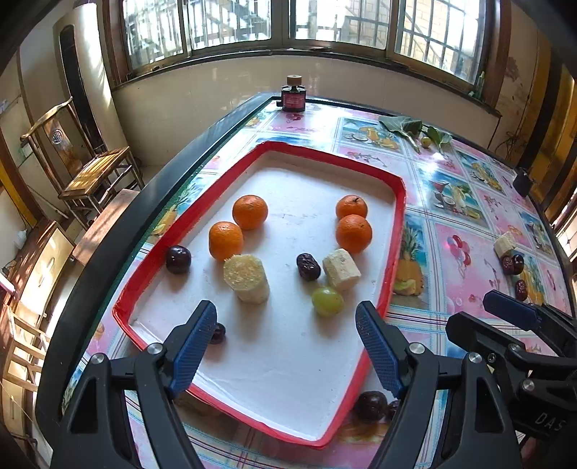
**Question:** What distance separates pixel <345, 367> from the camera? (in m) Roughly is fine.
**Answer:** 0.14

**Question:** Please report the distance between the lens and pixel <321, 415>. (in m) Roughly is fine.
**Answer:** 0.12

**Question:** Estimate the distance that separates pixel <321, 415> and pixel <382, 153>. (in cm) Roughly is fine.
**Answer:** 37

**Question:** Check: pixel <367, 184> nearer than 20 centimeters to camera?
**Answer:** No.

